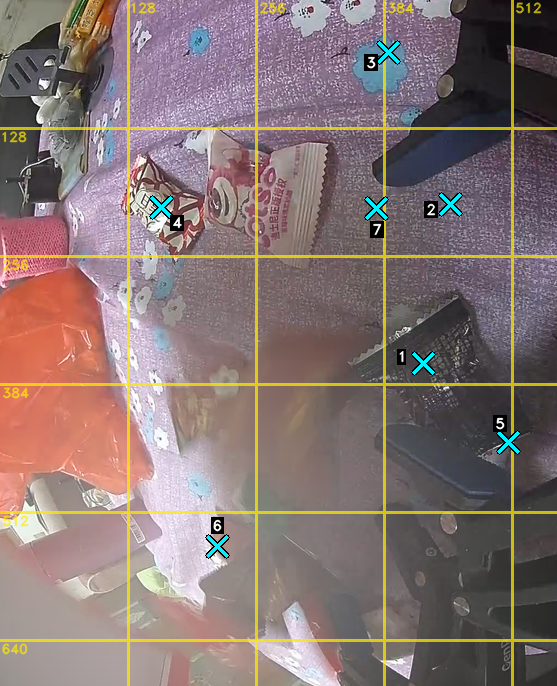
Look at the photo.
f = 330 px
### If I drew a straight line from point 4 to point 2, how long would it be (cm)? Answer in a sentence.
A straight line from point 4 to point 2 would be 15.2 centimeters long.

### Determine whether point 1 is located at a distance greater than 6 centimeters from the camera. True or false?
True.

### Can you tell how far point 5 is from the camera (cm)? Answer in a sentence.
Relative to the camera, point 5 sits at a depth of 10.1 centimeters.

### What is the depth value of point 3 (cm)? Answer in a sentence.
From where the picture was taken, point 3 is about 8.6 centimeters away.

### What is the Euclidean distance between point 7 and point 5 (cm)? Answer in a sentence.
Taking depth into account, point 7 and point 5 are 10.4 centimeters apart.

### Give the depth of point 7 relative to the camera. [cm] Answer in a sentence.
From where the picture was taken, point 7 is about 11.6 centimeters away.

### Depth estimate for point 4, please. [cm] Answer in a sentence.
The photo places point 4 at a depth of 17.4 centimeters.

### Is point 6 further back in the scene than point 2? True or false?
True.

